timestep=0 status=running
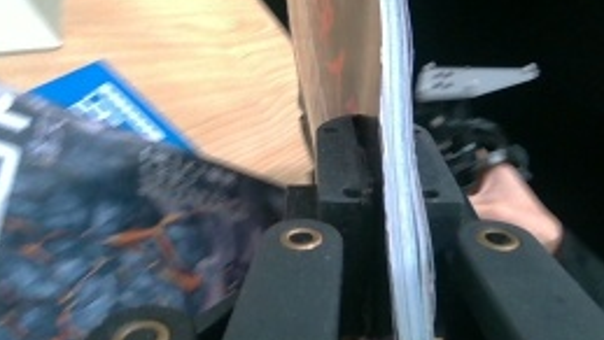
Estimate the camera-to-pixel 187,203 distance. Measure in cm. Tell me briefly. Estimated at 27 centimeters.
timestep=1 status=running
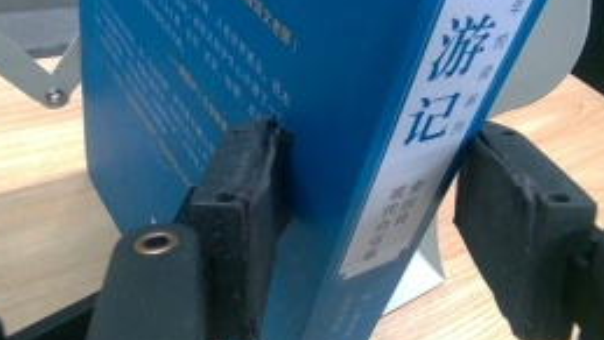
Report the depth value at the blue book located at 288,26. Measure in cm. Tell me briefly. Roughly 8 centimeters from the viewpoint.
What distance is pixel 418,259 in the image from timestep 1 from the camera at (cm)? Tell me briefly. Approximately 27 centimeters.
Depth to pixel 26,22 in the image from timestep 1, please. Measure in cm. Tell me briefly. Pixel 26,22 in the image from timestep 1 sits about 142 centimeters away.
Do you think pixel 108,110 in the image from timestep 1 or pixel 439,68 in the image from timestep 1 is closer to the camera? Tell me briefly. Pixel 439,68 in the image from timestep 1 sits closer.
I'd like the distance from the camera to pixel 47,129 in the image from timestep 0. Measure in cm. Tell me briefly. Estimated at 24 centimeters.
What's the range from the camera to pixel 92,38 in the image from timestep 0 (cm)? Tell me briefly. About 37 centimeters from the camera.
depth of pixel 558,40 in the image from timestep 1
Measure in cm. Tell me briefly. Approximately 18 centimeters.
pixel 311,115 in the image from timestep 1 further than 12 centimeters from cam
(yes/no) no
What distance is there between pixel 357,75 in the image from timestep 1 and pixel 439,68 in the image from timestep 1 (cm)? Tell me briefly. Best guess: 1 centimeter.
